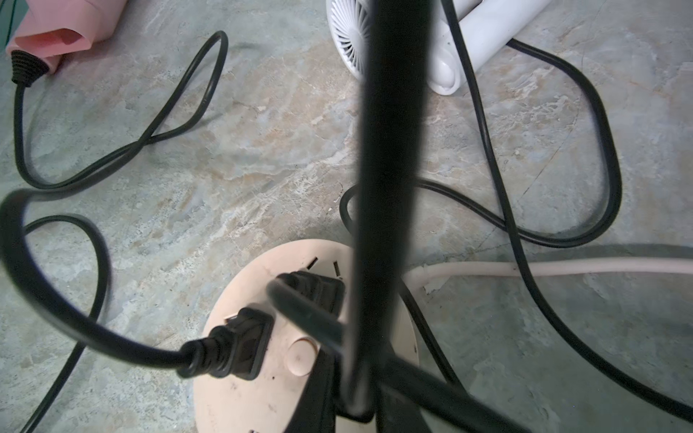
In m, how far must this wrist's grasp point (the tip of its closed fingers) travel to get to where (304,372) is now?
0.03

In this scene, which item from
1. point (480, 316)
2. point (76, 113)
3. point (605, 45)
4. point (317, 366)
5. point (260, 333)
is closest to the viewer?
point (317, 366)

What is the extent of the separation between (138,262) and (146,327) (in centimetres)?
4.6

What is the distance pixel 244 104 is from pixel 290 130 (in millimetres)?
55

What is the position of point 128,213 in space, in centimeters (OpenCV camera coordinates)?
(-17.6, -0.1, 19.1)

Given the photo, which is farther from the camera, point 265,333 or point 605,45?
point 605,45

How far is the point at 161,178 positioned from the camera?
0.653 feet

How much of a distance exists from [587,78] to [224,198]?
0.926 ft

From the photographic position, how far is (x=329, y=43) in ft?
0.75

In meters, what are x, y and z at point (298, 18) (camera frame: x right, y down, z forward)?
(-0.054, -0.185, 0.247)

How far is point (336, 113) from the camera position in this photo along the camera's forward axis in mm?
198

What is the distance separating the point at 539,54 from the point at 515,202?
0.398 feet

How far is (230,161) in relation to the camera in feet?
0.64

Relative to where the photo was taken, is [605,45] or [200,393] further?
[605,45]

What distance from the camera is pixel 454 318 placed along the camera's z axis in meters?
0.14

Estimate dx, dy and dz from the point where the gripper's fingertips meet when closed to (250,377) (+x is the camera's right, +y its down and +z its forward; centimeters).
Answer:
(-4.7, 1.9, 1.5)

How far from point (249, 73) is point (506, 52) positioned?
223 mm

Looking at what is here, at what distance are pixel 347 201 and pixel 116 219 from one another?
18.3 cm

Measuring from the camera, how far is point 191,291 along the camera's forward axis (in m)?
0.16

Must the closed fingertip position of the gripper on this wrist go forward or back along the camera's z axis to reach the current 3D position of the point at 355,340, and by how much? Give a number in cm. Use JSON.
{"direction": "back", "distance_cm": 3.8}

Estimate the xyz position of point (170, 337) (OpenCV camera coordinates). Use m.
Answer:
(-0.115, 0.073, 0.154)

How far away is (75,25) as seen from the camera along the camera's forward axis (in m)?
0.23

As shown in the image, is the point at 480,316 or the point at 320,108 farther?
the point at 320,108

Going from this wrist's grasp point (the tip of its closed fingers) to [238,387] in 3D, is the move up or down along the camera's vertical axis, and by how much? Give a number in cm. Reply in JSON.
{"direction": "down", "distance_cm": 2.4}

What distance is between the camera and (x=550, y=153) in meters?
0.16

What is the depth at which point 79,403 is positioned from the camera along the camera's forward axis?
14.7cm

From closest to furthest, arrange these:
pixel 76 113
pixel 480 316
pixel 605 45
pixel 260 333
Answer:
pixel 260 333 → pixel 480 316 → pixel 605 45 → pixel 76 113
